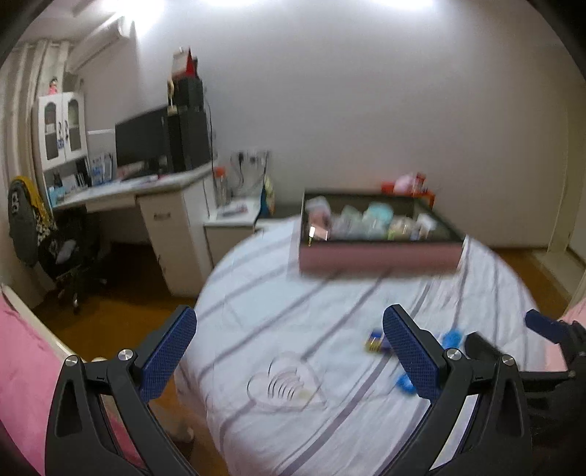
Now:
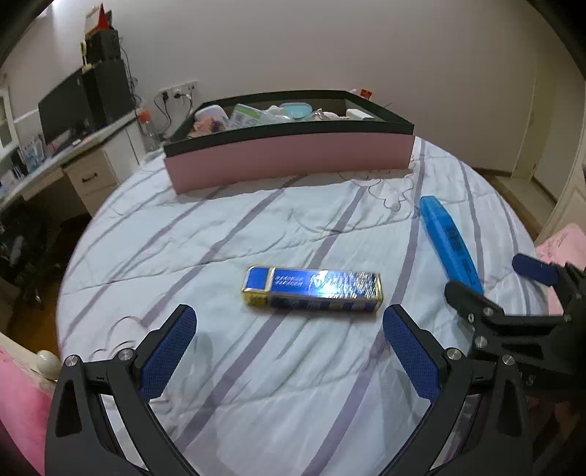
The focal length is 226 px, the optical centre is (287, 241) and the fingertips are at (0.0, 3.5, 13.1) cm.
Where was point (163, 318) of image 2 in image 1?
[318, 355]
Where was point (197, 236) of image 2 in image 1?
[329, 307]
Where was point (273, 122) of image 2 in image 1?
[376, 232]
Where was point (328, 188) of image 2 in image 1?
[408, 282]
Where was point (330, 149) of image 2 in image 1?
[411, 256]
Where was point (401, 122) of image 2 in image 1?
[456, 235]
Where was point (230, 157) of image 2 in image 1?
[347, 255]
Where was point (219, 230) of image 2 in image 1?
[343, 306]
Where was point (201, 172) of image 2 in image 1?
[324, 262]
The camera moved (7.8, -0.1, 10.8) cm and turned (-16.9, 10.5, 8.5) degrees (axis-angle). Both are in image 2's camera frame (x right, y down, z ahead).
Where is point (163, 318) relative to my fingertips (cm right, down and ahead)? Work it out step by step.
Same point in image 1: (318, 355)
Lens distortion: too large to triangulate
Estimated depth ≈ 12.0 cm
Right of the camera ≈ -7.8 cm
Down from the camera ≈ 4.8 cm
From the fingertips = (right, down, depth) − fingertips = (-7.8, 4.8, 12.0) − (0.0, 3.5, 13.1) = (-7.8, 1.3, -1.1) cm
Would the fingertips close on that exact spot? no
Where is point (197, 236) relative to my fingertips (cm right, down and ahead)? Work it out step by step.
Same point in image 1: (329, 307)
Lens distortion: too large to triangulate
Estimated depth ≈ 17.0 cm
Right of the camera ≈ -7.2 cm
Down from the camera ≈ -0.4 cm
From the fingertips = (right, down, depth) − fingertips = (-7.2, -0.4, 17.0) − (0.0, 3.5, 13.1) = (-7.2, -3.9, 3.9) cm
Would the fingertips close on that exact spot? no
